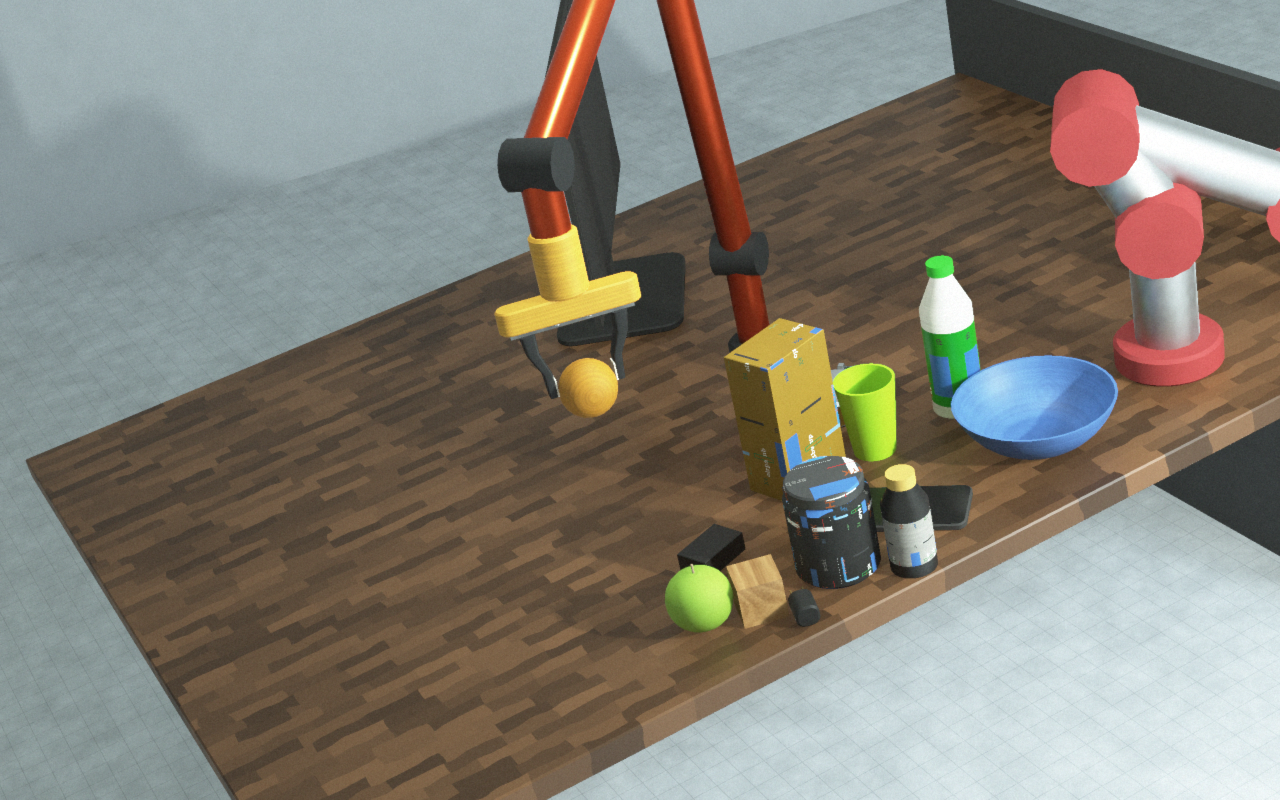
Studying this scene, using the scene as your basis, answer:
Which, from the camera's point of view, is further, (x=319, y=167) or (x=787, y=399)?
(x=319, y=167)

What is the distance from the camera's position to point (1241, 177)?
7.380 feet

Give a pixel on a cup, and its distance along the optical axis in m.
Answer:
(868,409), 2.255 m

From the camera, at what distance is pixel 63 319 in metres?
4.607

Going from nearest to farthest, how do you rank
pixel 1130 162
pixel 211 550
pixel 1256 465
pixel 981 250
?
pixel 1130 162 → pixel 211 550 → pixel 981 250 → pixel 1256 465

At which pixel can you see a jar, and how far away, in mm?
(830, 522), 2054 mm

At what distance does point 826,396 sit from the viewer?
7.384 feet

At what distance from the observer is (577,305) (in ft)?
6.691

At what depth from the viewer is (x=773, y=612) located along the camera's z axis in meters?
2.071

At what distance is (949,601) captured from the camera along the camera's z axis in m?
3.054

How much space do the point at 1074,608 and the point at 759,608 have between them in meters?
1.053

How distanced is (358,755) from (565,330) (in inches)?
32.92

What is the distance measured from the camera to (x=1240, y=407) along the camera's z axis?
224.5 cm

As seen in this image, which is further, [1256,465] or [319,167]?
[319,167]

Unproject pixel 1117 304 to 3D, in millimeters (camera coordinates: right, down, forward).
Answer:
(584, -117, 2495)

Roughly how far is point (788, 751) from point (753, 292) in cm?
71.4

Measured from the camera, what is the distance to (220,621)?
89.67 inches

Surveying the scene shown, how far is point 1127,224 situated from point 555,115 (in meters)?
0.661

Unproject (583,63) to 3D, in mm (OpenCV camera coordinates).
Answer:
(-56, -335, 2034)
